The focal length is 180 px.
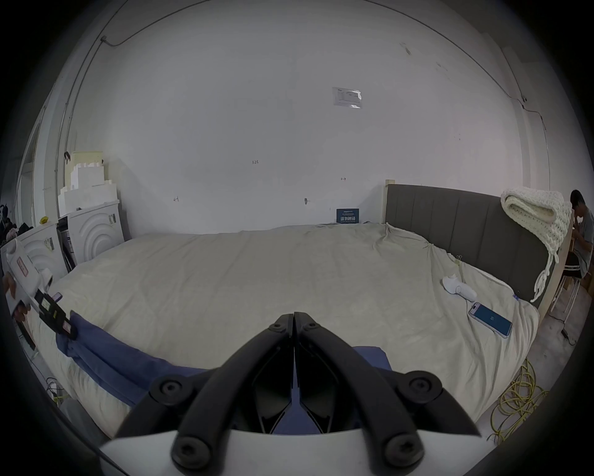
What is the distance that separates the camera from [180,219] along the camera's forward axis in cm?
115.5

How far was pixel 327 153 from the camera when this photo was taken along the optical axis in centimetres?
111.3

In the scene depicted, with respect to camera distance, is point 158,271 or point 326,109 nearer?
point 158,271

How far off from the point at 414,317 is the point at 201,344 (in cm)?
48.8

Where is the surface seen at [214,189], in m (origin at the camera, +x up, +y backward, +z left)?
(0.344, -1.121, 0.579)

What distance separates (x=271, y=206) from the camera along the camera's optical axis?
1.193 meters

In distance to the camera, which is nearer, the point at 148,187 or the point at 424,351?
the point at 424,351

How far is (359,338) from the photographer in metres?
0.313

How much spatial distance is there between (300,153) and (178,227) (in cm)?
106.9

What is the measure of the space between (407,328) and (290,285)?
339 mm

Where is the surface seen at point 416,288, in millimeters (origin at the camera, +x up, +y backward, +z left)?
(-149, -439, -360)

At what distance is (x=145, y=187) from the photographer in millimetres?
1045

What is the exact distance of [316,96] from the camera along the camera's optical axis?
97.6cm

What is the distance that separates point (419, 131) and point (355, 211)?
95.2cm

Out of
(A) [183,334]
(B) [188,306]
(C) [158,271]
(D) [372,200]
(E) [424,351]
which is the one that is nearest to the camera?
(E) [424,351]

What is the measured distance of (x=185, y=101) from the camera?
2.892 ft

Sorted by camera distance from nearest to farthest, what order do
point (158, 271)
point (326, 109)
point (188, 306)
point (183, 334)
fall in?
point (183, 334)
point (188, 306)
point (158, 271)
point (326, 109)

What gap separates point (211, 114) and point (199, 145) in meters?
0.240

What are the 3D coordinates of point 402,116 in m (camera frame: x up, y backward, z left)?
(0.994, -1.033, -0.859)

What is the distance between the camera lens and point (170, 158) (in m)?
1.012

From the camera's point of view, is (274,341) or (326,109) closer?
(274,341)

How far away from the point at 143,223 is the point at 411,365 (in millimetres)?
1811

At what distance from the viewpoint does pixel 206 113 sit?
94.2 centimetres
